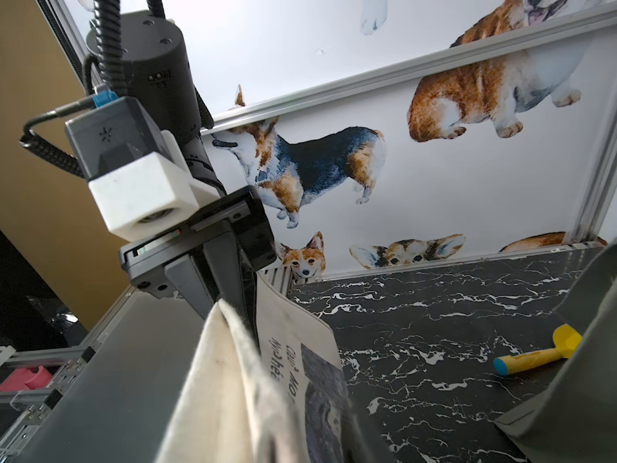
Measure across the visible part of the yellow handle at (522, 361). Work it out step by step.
True size ≈ 10.6 cm
Edge pixels: (495, 367), (560, 354)
Size in the image = √((560 − 495)² + (367 − 354)²) = 66 px
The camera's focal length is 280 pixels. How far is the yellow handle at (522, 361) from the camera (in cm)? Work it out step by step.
Distance from the camera = focal length × true size / size in the image = 280 × 10.6 / 66 = 45.0 cm
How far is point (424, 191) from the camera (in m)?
0.65
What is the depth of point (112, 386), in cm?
62.6
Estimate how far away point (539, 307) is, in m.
0.52
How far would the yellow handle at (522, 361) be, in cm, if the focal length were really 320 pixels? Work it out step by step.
Distance from the camera = focal length × true size / size in the image = 320 × 10.6 / 66 = 51.4 cm
